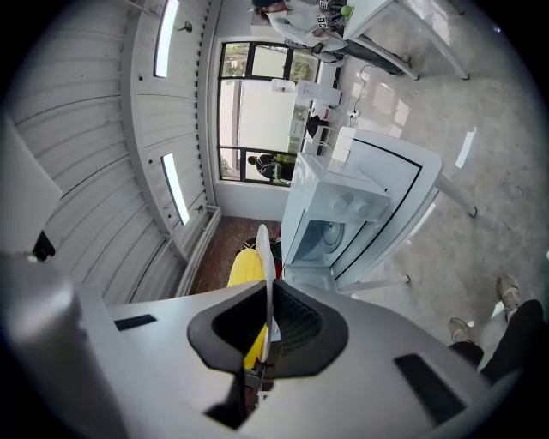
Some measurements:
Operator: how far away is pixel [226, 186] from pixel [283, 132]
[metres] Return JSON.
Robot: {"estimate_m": 2.14}
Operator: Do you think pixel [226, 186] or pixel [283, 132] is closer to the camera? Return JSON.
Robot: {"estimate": "pixel [283, 132]"}
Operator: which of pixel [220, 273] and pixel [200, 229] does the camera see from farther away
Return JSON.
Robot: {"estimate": "pixel [200, 229]"}
